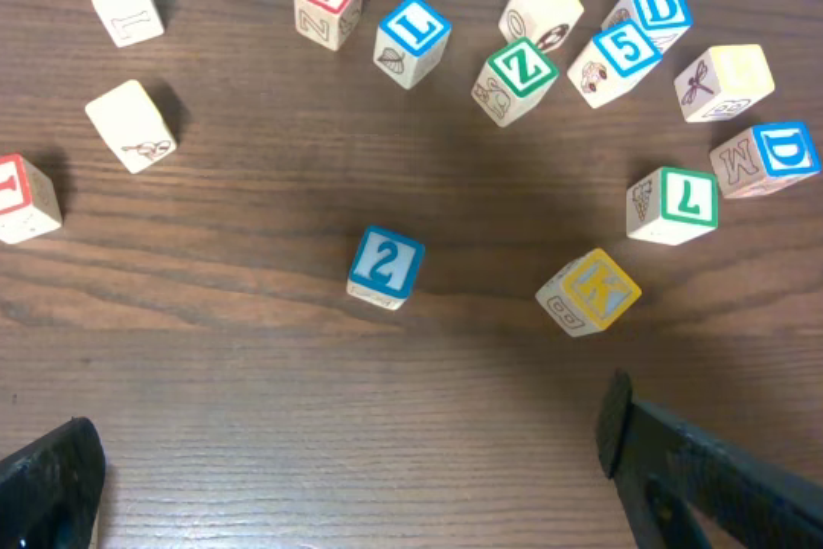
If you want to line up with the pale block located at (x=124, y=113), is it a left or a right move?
Left.

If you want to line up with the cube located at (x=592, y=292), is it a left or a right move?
Right.

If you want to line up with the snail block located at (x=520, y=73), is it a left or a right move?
Right.

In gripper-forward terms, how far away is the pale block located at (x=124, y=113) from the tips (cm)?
About 18.7 cm.

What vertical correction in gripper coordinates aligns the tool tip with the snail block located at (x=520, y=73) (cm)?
5.8 cm up.

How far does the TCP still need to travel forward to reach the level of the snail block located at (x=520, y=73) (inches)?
About 8.4 in.

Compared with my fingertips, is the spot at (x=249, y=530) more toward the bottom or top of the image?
Bottom.

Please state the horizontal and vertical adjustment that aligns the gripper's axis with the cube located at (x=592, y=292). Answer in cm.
11.9 cm right, 3.6 cm down.

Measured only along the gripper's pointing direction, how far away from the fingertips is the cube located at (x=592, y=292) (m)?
About 0.140 m.

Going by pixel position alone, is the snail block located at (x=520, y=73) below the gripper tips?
No.

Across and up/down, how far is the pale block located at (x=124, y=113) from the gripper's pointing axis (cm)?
11.1 cm left, 4.1 cm up.

